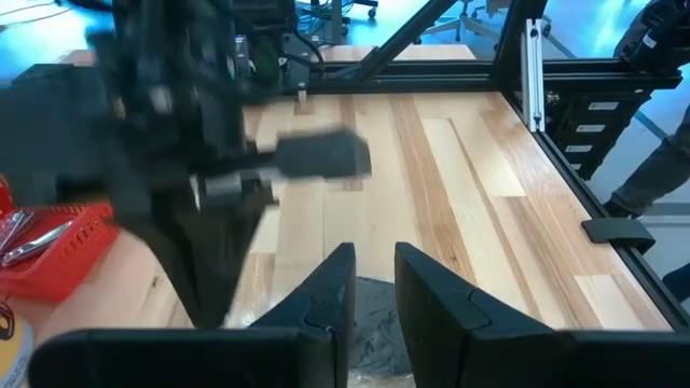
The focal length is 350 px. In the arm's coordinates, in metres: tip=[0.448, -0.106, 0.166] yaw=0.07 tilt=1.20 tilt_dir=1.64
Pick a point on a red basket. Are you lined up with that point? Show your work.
Red basket: pixel (44, 278)
Where the gripper would land if lowered vertically: below the image
Error right in the image ~ -0.239 m
Error up in the image ~ 0.085 m
Image right, in the arm's axes = (cos(yaw), sin(yaw)) = (cos(0.07), sin(0.07)) = (0.998, 0.070)
Image up, in the arm's axes = (-sin(yaw), cos(yaw)) = (-0.070, 0.998)
Move = error right * image right + error up * image up = -0.239 * (0.998, 0.070) + 0.085 * (-0.070, 0.998) = (-0.244, 0.068) m
Goal = tip + move = (0.448, -0.106) + (-0.244, 0.068) = (0.204, -0.038) m
Distance to move = sqrt((-0.244)**2 + 0.068**2) = 0.253 m
Lined up (within 0.02 m)? 0.253 >= 0.02, so no
